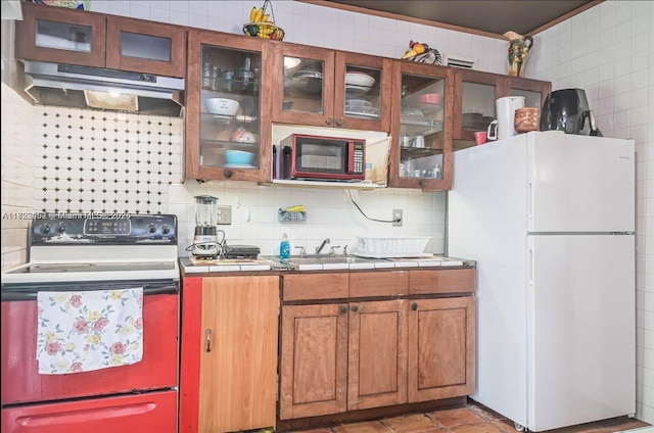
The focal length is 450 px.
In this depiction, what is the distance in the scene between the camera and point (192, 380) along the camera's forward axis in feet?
6.98

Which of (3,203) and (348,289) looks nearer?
(3,203)

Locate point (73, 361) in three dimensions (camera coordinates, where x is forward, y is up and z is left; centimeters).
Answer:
(186, -60, 105)

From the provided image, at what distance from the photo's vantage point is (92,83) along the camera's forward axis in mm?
2184

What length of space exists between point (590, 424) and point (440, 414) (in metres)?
0.81

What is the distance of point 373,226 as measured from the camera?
10.3 feet

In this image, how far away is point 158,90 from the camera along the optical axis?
7.59ft

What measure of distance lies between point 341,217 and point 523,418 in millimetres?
1562

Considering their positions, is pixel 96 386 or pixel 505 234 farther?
pixel 505 234

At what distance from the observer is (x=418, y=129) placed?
2922mm

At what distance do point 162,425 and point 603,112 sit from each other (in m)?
3.07

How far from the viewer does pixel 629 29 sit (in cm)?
268

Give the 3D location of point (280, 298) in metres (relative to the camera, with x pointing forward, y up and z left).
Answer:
(2.31, -0.42, 0.24)

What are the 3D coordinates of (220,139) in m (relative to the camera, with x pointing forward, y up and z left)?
(2.49, 0.43, 0.59)

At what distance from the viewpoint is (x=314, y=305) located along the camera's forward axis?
236 centimetres

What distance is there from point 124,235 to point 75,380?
0.78 metres

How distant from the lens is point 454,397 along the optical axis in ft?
8.89

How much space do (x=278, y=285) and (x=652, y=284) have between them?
209 centimetres

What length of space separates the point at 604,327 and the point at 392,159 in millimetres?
1501

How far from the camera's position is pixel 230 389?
2.20 m

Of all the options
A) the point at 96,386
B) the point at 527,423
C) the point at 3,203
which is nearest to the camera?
the point at 3,203

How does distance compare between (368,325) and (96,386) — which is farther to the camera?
(368,325)

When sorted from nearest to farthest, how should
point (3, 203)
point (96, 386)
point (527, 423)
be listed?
point (3, 203) < point (96, 386) < point (527, 423)
